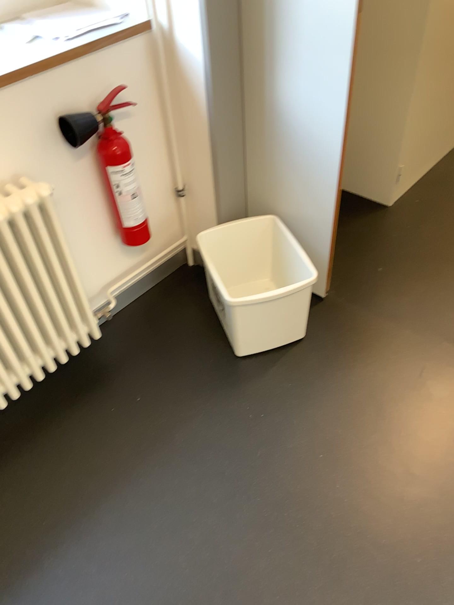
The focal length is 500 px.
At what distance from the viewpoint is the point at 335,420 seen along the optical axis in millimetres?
1609

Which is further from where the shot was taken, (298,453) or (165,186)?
(165,186)

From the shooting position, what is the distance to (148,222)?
6.49 feet

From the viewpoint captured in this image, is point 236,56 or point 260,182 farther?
point 260,182

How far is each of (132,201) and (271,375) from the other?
0.77 meters

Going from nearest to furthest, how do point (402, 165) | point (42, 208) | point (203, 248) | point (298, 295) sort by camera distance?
point (42, 208) < point (298, 295) < point (203, 248) < point (402, 165)

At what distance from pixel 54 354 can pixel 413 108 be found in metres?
1.78

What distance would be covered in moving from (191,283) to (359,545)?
119 centimetres

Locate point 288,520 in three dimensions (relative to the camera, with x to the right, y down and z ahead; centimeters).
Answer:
(17, 62, 139)

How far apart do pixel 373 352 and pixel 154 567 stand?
1.00 m

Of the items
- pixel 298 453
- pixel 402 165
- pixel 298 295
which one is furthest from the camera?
pixel 402 165

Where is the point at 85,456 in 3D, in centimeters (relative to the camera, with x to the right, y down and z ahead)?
(-44, 50, 157)

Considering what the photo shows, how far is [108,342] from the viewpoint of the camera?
6.23 ft

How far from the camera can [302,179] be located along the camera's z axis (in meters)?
1.72

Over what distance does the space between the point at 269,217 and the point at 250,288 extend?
0.92 feet

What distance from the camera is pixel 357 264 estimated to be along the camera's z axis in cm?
214

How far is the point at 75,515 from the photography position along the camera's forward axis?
1435 mm

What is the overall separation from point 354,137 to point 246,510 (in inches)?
65.5

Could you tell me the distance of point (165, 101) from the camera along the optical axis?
1.73 m

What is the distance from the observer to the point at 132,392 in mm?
1731

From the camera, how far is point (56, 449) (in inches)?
62.7

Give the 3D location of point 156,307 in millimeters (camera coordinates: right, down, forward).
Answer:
(-283, 45, 2031)

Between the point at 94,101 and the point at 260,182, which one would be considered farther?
the point at 260,182
